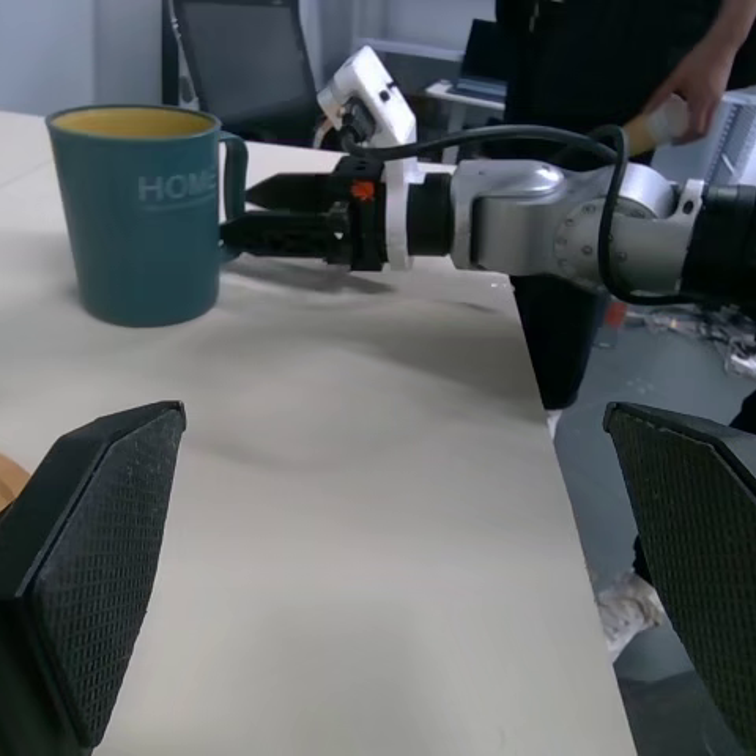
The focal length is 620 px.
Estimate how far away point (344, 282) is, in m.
0.40
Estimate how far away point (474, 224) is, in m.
0.36
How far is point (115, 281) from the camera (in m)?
0.32
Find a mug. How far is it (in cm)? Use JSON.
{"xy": [136, 164], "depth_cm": 28.2}
